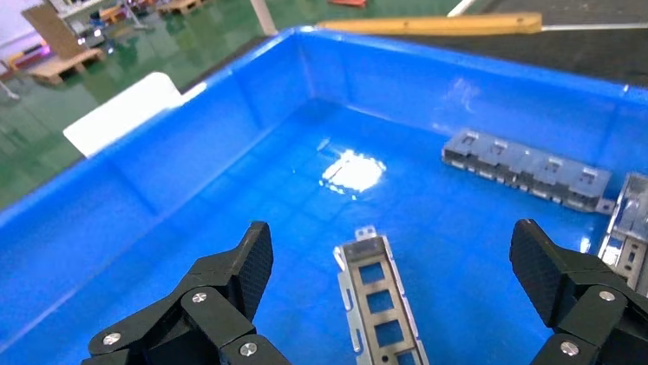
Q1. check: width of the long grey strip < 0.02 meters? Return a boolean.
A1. false

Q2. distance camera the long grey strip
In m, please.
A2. Somewhere near 0.281 meters.

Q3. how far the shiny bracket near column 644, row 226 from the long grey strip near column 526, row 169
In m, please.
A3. roughly 0.085 meters

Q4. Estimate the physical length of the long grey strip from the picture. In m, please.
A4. Around 0.119 meters long.

